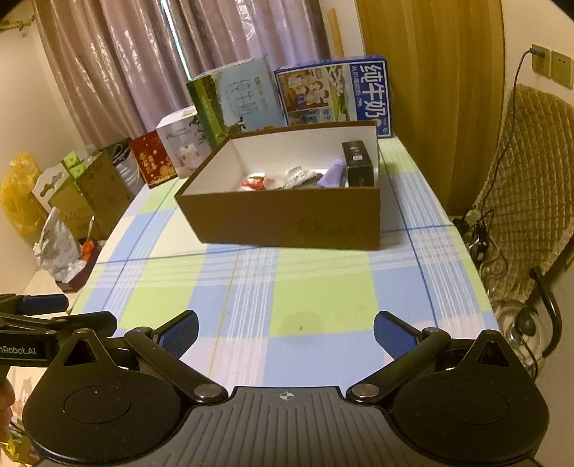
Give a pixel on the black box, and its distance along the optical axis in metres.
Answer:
[357, 163], 0.417 metres

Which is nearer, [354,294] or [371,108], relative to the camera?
[354,294]

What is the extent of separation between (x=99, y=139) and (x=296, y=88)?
1744 mm

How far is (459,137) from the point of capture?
712mm

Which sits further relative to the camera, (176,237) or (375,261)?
(176,237)

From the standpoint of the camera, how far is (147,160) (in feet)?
2.251

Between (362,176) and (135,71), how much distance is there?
1595 millimetres

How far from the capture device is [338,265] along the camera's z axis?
0.404 metres

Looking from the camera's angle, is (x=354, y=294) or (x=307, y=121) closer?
(x=354, y=294)

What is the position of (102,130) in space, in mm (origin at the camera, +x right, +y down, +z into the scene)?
(-1338, -856, 1468)

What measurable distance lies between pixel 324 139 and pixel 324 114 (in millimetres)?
150

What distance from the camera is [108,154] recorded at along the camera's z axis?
51.98 inches

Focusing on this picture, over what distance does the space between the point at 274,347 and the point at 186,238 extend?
1.056ft

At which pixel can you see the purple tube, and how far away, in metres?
(332, 174), 0.512 metres

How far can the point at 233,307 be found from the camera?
0.392 meters

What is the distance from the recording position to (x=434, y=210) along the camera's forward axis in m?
0.432

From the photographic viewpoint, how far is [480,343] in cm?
6.5

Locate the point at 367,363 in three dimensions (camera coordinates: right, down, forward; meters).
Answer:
(0.096, 0.137, 0.289)

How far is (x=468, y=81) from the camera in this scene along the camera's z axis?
56.6cm
